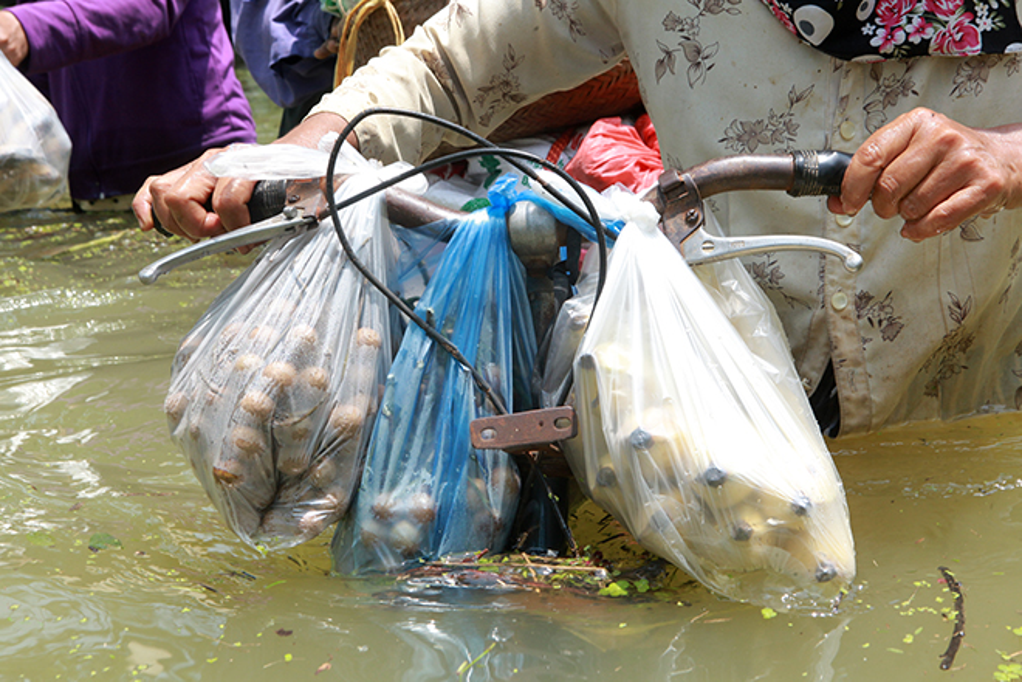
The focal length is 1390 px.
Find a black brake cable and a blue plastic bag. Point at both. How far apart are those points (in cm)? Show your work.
Black brake cable: at (404, 306), depth ≈ 96.0 cm
Blue plastic bag: at (442, 408), depth ≈ 95.8 cm
Difference in the image plane ≈ 7.5 cm
Depth difference = 96.0 - 95.8 = 0.2 cm
Distance = √(difference in the image plane² + depth difference²) = √(7.5² + 0.2²) = 7.5 cm
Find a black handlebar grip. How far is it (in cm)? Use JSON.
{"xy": [256, 206], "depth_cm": 102.9}
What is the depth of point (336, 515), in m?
0.953
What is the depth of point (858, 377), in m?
1.093
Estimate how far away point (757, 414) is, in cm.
89.2
